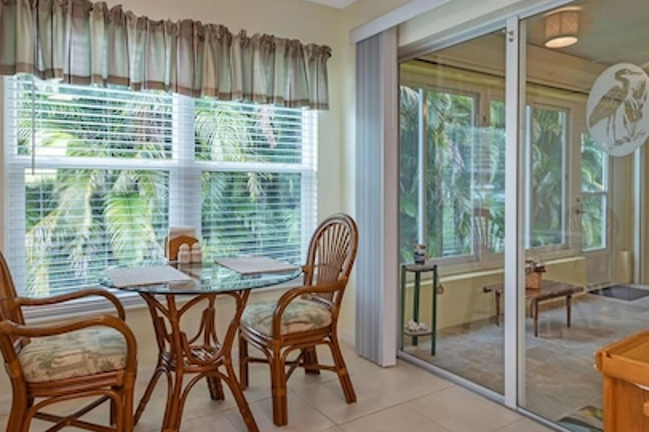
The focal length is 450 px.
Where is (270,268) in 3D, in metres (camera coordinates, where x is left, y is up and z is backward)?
(0.29, -0.27, -2.36)

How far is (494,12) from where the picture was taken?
8.04ft

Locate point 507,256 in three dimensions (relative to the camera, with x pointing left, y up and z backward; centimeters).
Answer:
(-100, -22, -252)

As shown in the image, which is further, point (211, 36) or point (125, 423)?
point (211, 36)

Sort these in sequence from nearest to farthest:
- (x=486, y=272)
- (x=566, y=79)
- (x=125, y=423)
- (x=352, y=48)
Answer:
1. (x=125, y=423)
2. (x=566, y=79)
3. (x=486, y=272)
4. (x=352, y=48)

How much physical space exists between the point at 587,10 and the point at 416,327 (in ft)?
6.93

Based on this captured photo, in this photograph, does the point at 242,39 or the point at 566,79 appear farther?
the point at 242,39

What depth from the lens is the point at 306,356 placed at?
282cm

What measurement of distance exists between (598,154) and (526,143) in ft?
1.22

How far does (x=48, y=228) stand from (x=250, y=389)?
147cm

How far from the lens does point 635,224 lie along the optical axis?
2.06m

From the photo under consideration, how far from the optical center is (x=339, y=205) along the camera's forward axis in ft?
11.5

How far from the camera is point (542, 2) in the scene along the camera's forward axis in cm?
227

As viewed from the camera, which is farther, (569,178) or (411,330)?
(411,330)

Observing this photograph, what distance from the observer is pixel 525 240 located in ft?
8.10

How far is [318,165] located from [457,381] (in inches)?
68.2

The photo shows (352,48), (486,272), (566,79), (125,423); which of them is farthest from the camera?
(352,48)

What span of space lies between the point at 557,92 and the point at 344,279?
144 cm

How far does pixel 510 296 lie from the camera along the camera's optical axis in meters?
2.50

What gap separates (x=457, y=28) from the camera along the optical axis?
8.85 ft

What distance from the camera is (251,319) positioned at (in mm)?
2446

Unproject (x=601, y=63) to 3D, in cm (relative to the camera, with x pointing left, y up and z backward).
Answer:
(-125, 69, -209)

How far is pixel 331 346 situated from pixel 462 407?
0.78m
